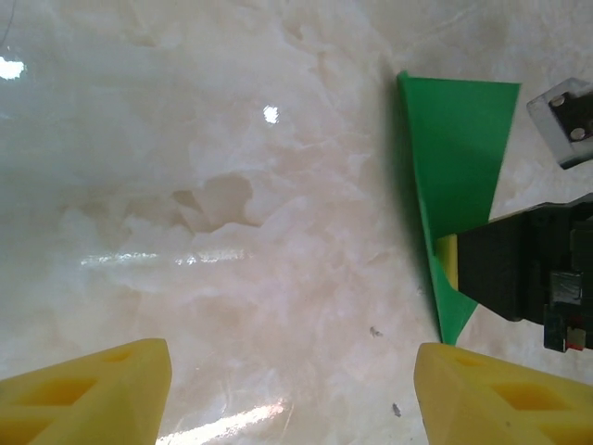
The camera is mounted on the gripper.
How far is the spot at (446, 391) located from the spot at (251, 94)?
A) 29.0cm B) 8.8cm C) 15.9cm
C

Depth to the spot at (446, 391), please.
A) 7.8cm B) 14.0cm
A

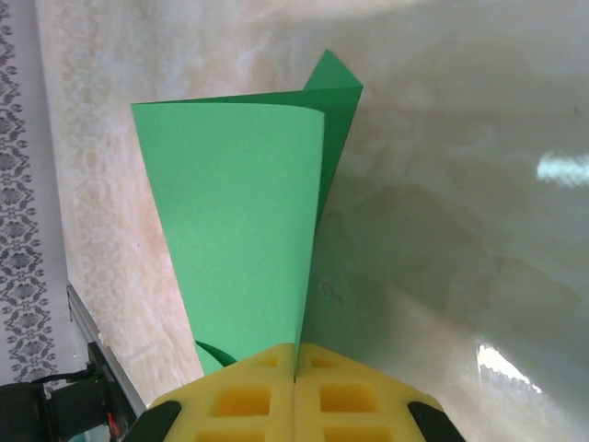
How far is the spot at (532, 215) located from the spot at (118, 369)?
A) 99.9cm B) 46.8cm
B

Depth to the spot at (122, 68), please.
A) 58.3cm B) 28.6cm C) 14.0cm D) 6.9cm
B

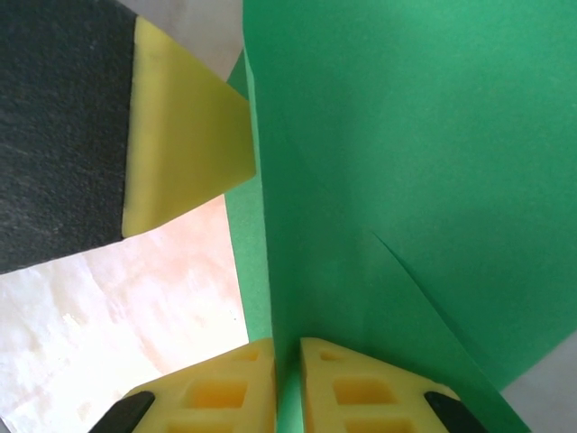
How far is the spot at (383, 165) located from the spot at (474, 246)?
2.6cm

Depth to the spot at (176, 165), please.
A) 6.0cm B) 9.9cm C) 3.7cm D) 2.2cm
A

